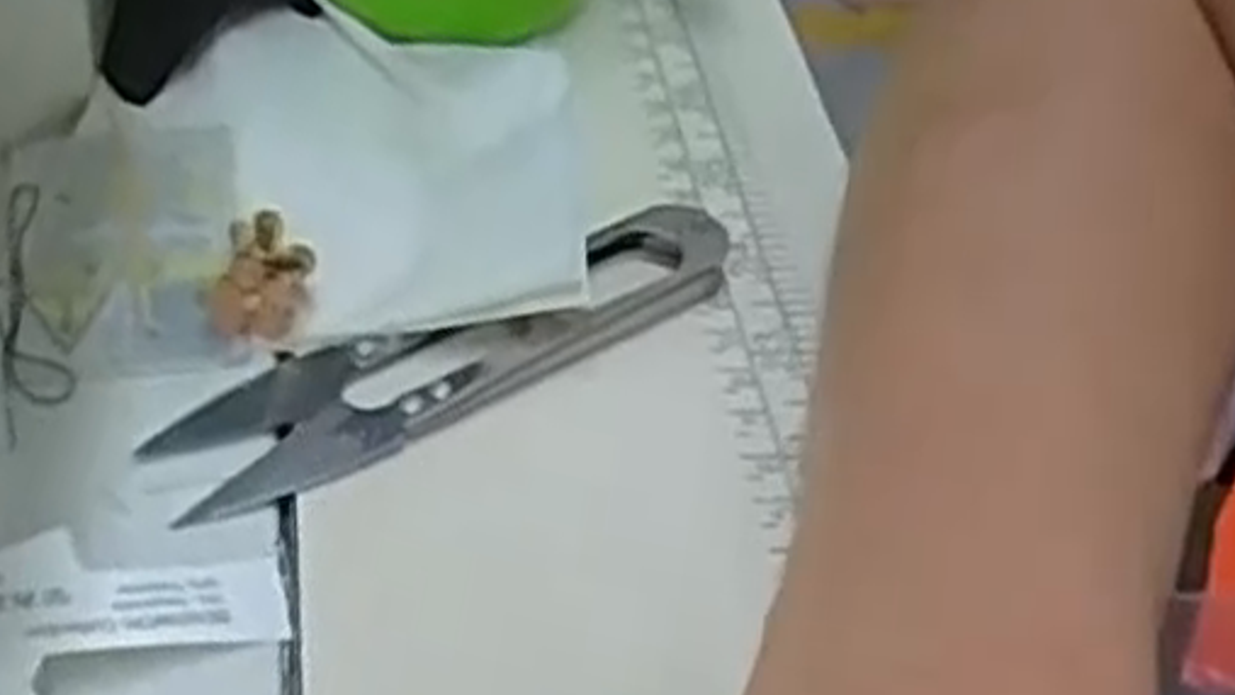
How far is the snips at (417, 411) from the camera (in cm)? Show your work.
Edges: (142, 460), (707, 211)
Real size ≈ 11.4 cm
Apparent size = √((707 − 142)² + (460 − 211)²) = 617 px
Focal length ≈ 1700 px
Depth = focal length × real size / apparent size = 1700 × 11.4 / 617 = 31.4 cm
